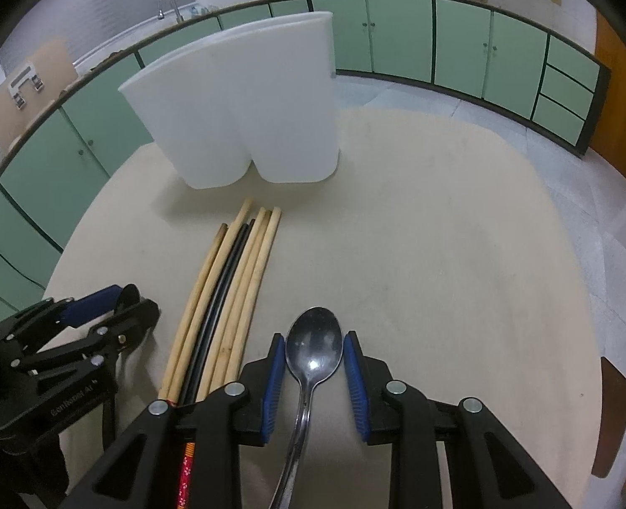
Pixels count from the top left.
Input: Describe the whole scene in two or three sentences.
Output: A pale, rounded tabletop holds two white plastic containers, a group of light wooden and black sticks that look like chopsticks, and a metal spoon. Black gripper jaws with blue pads sit on either side of the spoon, and another black gripper is at the left. Behind the table are green cabinets with dark trim and a light tiled floor.
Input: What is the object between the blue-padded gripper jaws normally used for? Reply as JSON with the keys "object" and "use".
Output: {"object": "spoon", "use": "scooping, stirring and eating food"}
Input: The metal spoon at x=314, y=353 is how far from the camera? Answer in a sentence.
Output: The metal spoon at x=314, y=353 appears at a camera distance of 118 mm.
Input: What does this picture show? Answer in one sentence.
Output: It shows a robot gripper positioned around a metal spoon on a table, with chopstick-like sticks and white containers nearby, in a room with green cabinets.
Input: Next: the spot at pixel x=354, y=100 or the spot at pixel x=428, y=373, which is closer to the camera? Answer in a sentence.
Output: Between the spot at pixel x=354, y=100 and the spot at pixel x=428, y=373, the one closer to the camera is the spot at pixel x=428, y=373.
